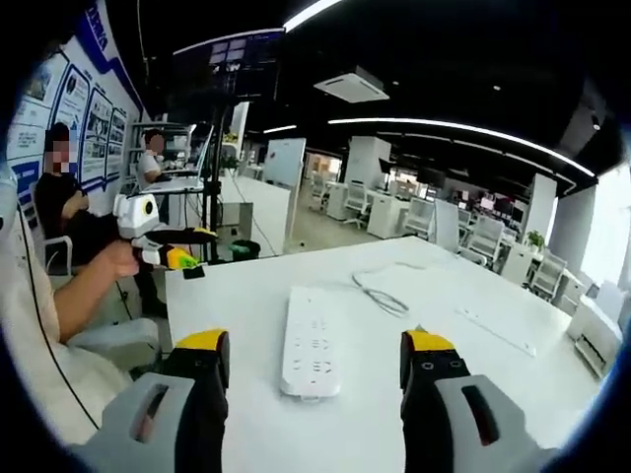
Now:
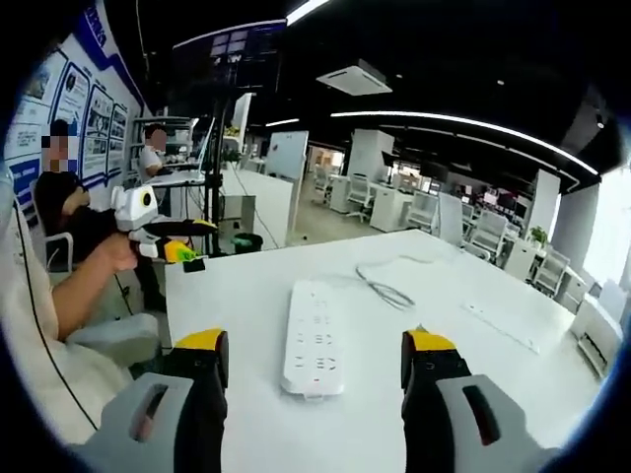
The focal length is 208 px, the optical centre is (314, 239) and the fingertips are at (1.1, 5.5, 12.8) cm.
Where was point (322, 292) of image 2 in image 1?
[319, 298]
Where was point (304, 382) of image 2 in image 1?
[301, 384]
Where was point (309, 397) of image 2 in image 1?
[305, 399]
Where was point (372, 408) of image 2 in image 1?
[368, 409]
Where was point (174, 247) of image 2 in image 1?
[176, 255]
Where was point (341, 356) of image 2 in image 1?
[337, 359]
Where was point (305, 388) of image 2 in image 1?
[302, 390]
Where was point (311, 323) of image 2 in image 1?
[308, 328]
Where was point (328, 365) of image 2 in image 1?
[324, 368]
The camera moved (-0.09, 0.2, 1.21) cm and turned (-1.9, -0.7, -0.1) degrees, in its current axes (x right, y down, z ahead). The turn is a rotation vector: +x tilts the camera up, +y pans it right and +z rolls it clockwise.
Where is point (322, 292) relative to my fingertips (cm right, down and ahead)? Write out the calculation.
In image 1: (319, 298)
Lens distortion: small
With the camera's turn undone = (319, 298) rotated by (1.9, 0.7, 0.1) degrees = (321, 291)
Disparity in x = 321 - 322 = -1 px, too small to triangulate
Depth ≈ 36.5 cm
Right of the camera = (x - centre x) · depth / focal length = (322 - 314) · 36.5 / 208 = 1.4 cm
Down from the camera = (y - centre y) · depth / focal length = (292 - 239) · 36.5 / 208 = 9.3 cm
Offset = (right, down, depth) - fingertips = (1.4, 9.3, 36.5) - (1.1, 5.5, 12.8) = (0.3, 3.8, 23.7) cm
Between the fingers? no
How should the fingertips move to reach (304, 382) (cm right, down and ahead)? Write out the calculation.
In image 1: (301, 384)
Lens distortion: too large to triangulate
Depth ≈ 18.4 cm
Right of the camera ≈ -1.1 cm
Down from the camera ≈ 15.3 cm
Offset = (right, down, depth) - fingertips = (-1.1, 15.3, 18.4) - (1.1, 5.5, 12.8) = (-2.2, 9.8, 5.6) cm
Between the fingers? no
